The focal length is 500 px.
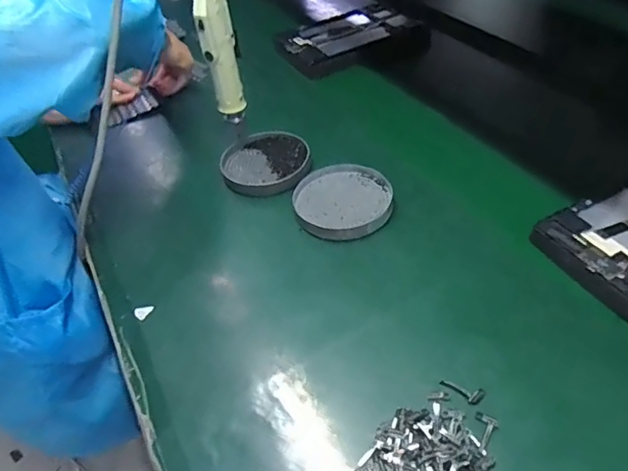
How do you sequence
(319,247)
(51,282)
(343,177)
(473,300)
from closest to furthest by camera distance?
1. (473,300)
2. (319,247)
3. (343,177)
4. (51,282)

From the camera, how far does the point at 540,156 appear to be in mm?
1016

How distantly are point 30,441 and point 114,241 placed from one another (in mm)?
399

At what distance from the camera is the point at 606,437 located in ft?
1.206

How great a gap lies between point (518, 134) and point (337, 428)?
0.813m

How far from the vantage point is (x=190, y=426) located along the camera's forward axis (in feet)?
1.351

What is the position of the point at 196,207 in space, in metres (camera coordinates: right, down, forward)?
(-0.158, -0.038, 0.692)

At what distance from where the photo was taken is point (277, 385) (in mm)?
421

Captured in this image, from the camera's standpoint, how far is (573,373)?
0.413m

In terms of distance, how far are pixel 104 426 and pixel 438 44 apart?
2.871 ft

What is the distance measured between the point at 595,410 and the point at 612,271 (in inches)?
5.42

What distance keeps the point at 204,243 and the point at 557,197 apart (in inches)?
17.08

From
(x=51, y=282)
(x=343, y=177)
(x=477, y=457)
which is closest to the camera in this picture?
(x=477, y=457)

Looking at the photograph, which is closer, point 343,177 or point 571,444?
point 571,444

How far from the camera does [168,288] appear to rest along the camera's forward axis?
0.534 m

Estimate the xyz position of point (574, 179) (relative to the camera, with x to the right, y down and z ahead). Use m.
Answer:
(0.533, -0.113, 1.012)

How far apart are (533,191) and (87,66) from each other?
0.522 meters

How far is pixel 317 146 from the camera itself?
669mm

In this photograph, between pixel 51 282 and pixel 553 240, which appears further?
pixel 51 282

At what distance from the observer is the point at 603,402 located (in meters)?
0.389

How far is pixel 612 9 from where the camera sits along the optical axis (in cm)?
94.0

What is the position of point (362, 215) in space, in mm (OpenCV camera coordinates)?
(56, -22, 567)

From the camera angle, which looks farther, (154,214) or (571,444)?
(154,214)
